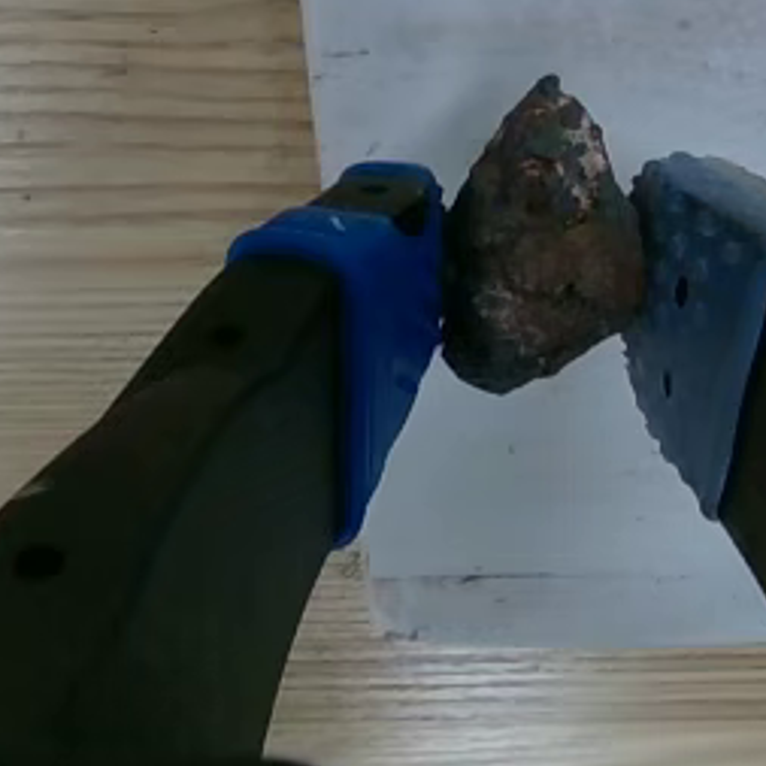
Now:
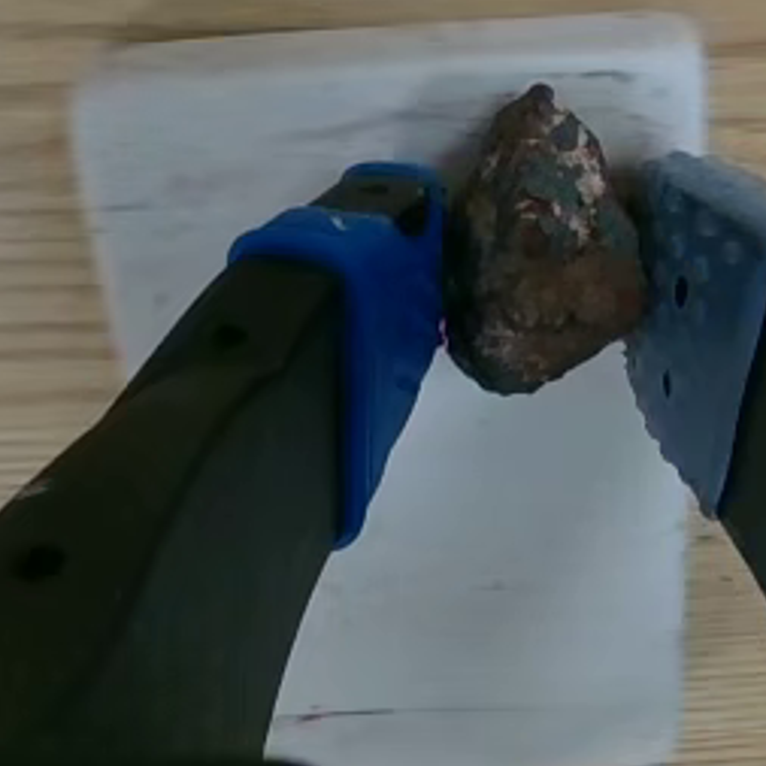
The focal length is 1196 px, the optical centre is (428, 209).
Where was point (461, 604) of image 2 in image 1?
[633, 464]
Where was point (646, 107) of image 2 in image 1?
out of view
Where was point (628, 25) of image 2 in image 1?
out of view
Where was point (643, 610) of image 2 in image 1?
out of view
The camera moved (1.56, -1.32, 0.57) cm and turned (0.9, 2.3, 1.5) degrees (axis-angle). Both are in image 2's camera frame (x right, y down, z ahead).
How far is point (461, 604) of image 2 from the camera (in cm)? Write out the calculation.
In image 1: (633, 464)
Lens distortion: small
Corrected for the turn = (633, 464) rotated by (-0.9, -2.3, -1.5) degrees = (591, 477)
Parallax in x = 591 - 461 = 130 px
Pixels from centre = 591 - 428 = 163 px
Depth = (focal length × move right - pixels from centre × move ahead) / parallax = (1196 × 1.56 - 163 × 0.57) / 130 = (1865.76 - 92.91) / 130 = 1772.85 / 130 = 13.6 cm
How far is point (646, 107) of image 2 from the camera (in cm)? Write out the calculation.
In image 1: out of view, so can't triangulate
Depth by eye ≈ 11.2 cm
